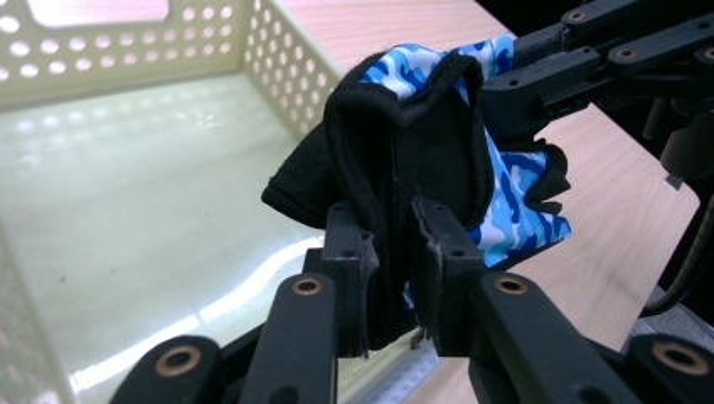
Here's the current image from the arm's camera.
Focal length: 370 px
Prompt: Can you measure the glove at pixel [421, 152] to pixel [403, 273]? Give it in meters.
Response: Around 0.034 meters, point to point.

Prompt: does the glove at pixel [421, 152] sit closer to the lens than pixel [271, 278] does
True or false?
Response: True.

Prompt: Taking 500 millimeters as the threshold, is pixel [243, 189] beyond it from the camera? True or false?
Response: False.

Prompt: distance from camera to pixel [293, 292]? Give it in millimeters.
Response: About 67 millimeters from the camera.

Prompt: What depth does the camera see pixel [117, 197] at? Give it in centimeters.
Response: 22.6 centimeters or so.

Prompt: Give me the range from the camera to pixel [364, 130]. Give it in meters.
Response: Its depth is about 0.092 meters.

